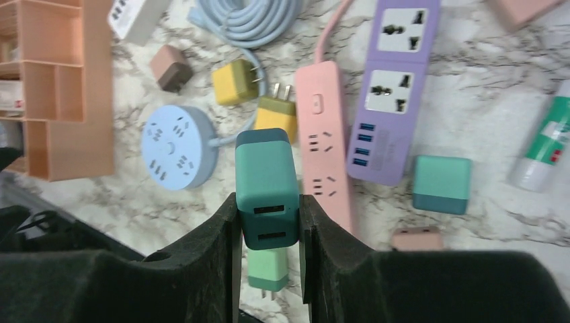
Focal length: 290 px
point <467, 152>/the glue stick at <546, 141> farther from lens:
point <467, 152>
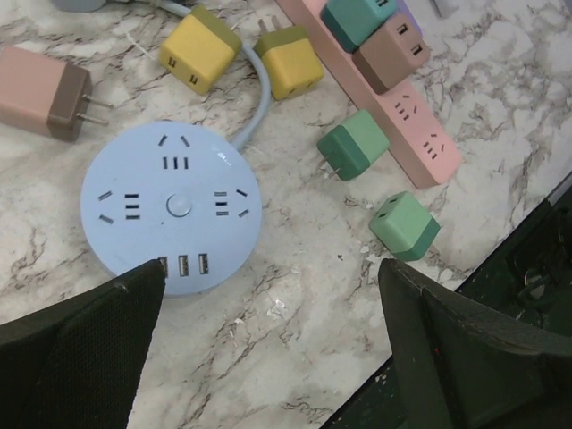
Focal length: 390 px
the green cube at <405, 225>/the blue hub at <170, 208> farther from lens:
green cube
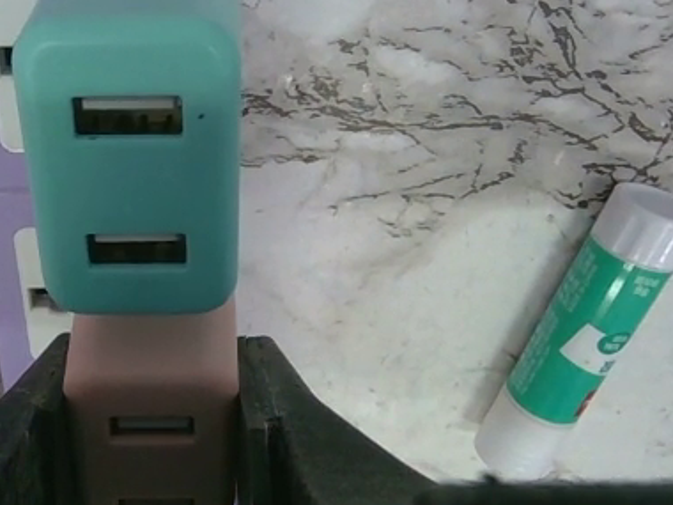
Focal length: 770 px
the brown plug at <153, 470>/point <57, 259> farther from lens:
brown plug at <153, 470>
